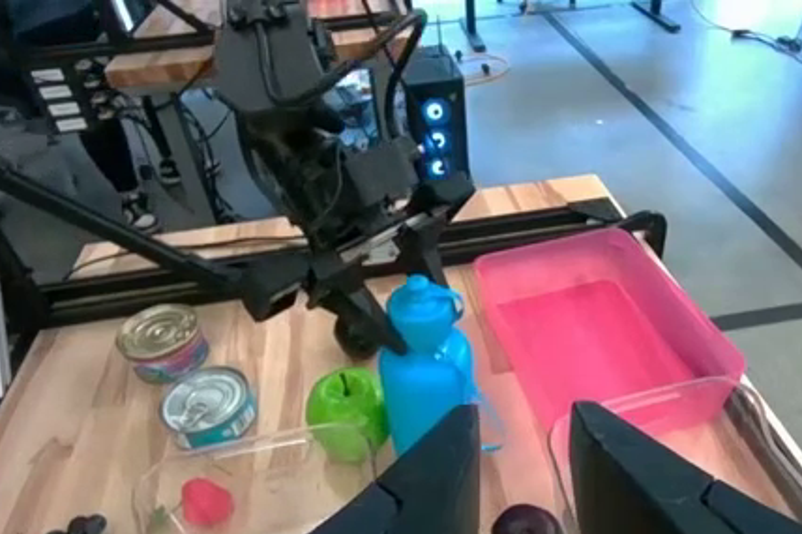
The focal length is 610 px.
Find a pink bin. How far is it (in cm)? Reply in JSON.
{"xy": [604, 334], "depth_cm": 67.8}
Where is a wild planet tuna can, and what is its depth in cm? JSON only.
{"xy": [163, 347], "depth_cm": 63.0}
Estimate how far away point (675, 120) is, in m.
3.236
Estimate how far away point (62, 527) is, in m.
0.522
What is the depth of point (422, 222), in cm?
45.8
